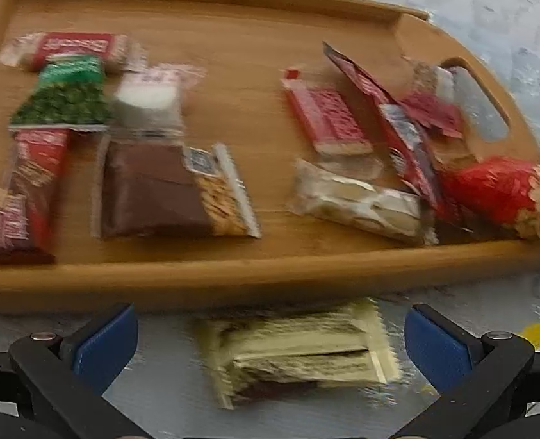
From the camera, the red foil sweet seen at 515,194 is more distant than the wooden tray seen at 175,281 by 4.6 cm.
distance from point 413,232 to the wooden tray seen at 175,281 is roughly 11.5 cm
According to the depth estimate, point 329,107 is 27.0 cm from the camera.
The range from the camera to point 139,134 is 21.3 cm.
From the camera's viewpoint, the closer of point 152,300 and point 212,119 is point 152,300.
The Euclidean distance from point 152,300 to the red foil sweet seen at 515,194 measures 17.6 cm.
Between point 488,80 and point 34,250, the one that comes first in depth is point 34,250.
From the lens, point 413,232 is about 22.0 cm away.
